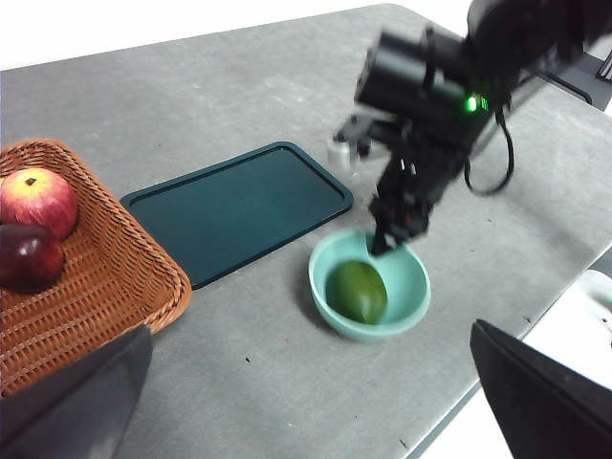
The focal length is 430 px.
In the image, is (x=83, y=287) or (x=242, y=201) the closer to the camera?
(x=83, y=287)

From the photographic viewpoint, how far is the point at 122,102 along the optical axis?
67.3 centimetres

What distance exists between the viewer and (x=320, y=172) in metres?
0.618

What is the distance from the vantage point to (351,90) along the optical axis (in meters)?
0.809

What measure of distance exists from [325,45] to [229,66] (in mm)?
237

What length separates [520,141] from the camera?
2.522 ft

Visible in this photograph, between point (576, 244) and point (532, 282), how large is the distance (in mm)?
120

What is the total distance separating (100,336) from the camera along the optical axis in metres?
0.401

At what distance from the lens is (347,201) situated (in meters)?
0.585

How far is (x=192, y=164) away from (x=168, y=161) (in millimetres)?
32

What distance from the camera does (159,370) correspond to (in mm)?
396

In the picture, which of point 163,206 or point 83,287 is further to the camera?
point 163,206

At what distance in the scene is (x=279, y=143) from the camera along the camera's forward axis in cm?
65.3

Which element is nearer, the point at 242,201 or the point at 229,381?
the point at 229,381

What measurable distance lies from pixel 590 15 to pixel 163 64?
2.218 ft

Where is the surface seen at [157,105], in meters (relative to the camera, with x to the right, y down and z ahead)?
(-0.244, -0.195, 0.682)

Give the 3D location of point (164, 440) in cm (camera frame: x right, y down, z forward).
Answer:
(-12.1, 17.2, 35.7)

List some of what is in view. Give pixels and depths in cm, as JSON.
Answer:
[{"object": "wicker basket", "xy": [87, 297], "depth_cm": 42.4}, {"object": "dark flat tray", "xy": [240, 205], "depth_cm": 55.3}, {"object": "red-orange fruit", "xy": [37, 196], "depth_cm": 41.9}, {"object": "avocado", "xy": [356, 292], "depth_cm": 43.4}, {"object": "teal bowl", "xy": [413, 288], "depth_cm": 45.0}, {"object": "maroon fruit", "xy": [29, 259], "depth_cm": 38.8}]
